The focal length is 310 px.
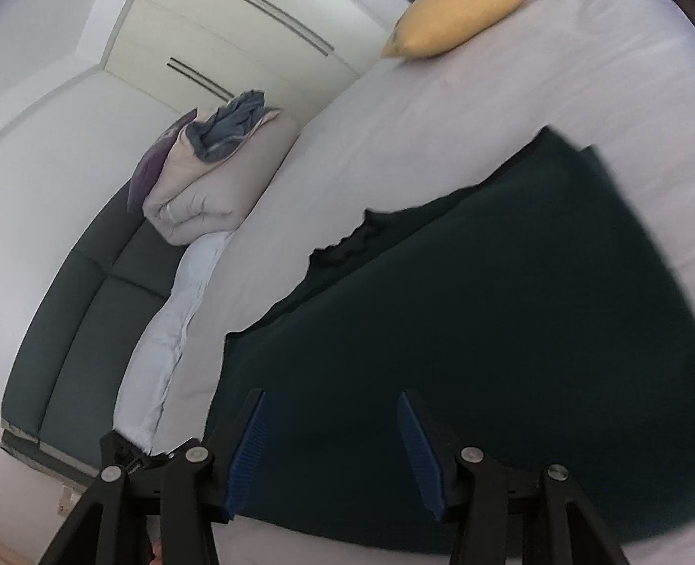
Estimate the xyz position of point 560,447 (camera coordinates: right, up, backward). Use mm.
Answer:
(86, -62, -86)

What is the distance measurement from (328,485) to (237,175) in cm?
110.8

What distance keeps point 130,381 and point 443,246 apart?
3.370ft

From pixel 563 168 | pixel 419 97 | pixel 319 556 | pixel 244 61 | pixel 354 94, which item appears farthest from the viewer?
pixel 244 61

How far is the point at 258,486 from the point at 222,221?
106.9 cm

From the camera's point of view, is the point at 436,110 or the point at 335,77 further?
the point at 335,77

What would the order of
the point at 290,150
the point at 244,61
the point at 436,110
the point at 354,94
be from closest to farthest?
1. the point at 436,110
2. the point at 354,94
3. the point at 290,150
4. the point at 244,61

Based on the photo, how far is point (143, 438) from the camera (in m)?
0.631

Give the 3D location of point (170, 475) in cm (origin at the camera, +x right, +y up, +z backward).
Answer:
(-4.5, -4.8, -5.6)

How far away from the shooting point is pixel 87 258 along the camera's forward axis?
1067 mm

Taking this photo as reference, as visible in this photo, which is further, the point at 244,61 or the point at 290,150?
the point at 244,61

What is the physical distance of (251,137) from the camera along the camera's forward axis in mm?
1099

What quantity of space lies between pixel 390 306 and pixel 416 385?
0.062 m

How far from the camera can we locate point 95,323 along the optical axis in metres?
0.990

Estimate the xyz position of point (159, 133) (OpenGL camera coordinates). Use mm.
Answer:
(-1409, 1194, -1824)

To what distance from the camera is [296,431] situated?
0.206 m

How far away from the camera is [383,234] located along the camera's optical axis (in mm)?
278

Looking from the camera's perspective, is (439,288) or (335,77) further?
(335,77)

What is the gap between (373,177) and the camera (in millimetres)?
385

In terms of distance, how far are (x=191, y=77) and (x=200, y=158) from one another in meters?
1.554

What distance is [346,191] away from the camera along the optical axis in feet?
1.420

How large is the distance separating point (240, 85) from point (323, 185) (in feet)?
6.504

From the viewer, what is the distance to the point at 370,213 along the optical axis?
303mm
